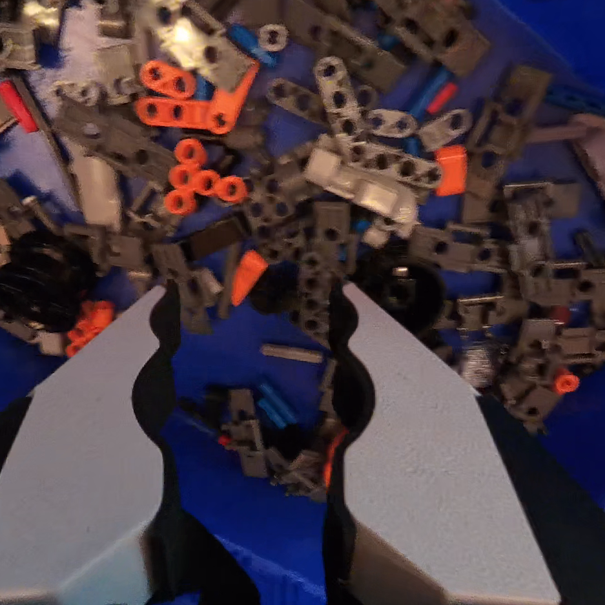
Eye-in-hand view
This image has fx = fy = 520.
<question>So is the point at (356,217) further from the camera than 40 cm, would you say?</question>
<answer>No</answer>
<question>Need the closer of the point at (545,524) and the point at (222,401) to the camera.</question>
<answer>The point at (545,524)</answer>
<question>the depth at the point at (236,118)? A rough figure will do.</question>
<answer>17 cm</answer>
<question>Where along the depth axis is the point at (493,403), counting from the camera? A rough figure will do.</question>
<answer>9 cm</answer>
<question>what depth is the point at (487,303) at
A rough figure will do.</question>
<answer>20 cm</answer>
